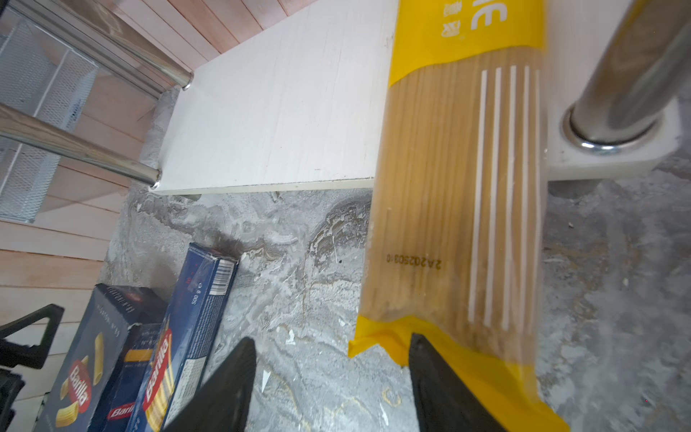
Input: Would cropping away the right half of the photo leave the yellow PASTATIME bag seen at x=454, y=272 in it? Format: JSON
Output: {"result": "no"}
Input: If the photo were rotated 180 degrees, which side would the yellow PASTATIME bag seen at x=454, y=272 end up on, left or right? Format: JSON
Output: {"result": "left"}
